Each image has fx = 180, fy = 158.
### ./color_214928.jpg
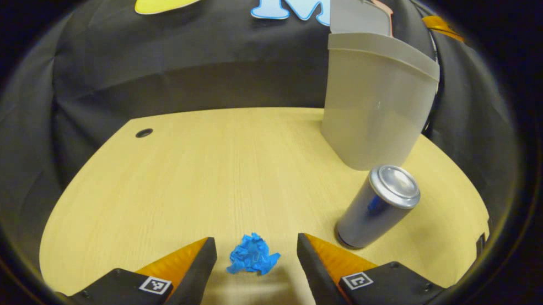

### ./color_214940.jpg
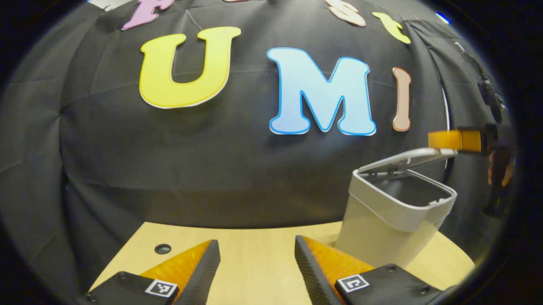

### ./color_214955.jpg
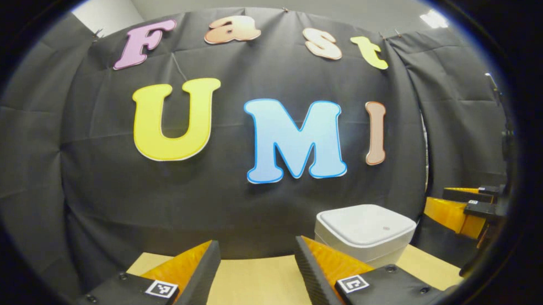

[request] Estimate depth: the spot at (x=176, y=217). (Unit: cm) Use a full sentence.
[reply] The spot at (x=176, y=217) appears at a camera distance of 51.5 centimetres.
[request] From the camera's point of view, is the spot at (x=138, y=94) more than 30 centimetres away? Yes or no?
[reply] Yes.
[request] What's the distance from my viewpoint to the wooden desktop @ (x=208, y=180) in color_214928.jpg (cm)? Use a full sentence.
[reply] Along the camera's viewing axis, the wooden desktop @ (x=208, y=180) in color_214928.jpg is 27.5 centimetres out.
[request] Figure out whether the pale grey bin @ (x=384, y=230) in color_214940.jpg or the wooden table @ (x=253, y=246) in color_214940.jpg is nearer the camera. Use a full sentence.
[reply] The wooden table @ (x=253, y=246) in color_214940.jpg and the pale grey bin @ (x=384, y=230) in color_214940.jpg differ in depth, and the closer of them is the pale grey bin.
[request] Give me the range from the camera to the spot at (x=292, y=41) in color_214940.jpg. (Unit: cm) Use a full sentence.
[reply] The depth of the spot at (x=292, y=41) in color_214940.jpg is 45.0 centimetres.
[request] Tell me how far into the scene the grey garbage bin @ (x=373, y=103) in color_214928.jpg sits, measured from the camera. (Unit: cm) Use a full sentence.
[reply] The distance between the lens and the grey garbage bin @ (x=373, y=103) in color_214928.jpg is 23.9 centimetres.
